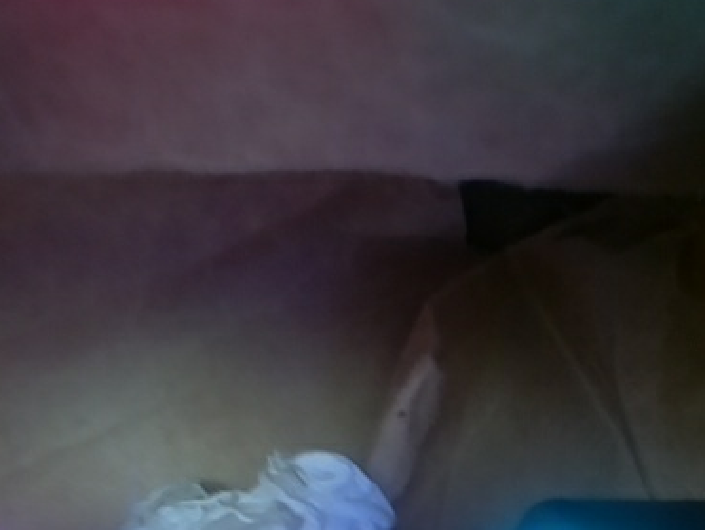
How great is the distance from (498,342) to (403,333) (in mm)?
17

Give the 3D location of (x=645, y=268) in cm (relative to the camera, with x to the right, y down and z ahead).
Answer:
(4.8, 0.1, 11.1)

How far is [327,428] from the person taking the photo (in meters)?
0.107

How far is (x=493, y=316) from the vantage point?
117 mm

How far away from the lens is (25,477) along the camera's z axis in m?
0.095

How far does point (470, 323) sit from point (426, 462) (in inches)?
1.01

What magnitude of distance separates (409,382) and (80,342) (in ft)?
0.185

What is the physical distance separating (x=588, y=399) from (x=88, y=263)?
0.090 m

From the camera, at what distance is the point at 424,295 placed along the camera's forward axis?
0.118 meters

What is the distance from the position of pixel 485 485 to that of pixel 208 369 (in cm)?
5.2

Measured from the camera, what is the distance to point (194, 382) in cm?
10.6

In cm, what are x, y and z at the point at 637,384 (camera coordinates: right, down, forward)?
(4.9, 2.0, 11.4)

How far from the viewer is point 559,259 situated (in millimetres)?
117

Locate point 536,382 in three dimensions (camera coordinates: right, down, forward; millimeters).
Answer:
(33, 21, 116)

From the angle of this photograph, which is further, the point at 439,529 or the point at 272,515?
the point at 439,529

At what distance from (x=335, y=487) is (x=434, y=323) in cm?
4.0

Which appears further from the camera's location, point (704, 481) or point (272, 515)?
point (704, 481)

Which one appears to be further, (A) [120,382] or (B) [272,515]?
(A) [120,382]

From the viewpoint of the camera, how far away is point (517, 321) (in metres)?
0.118

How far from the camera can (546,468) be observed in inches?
4.39

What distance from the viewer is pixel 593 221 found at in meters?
0.114
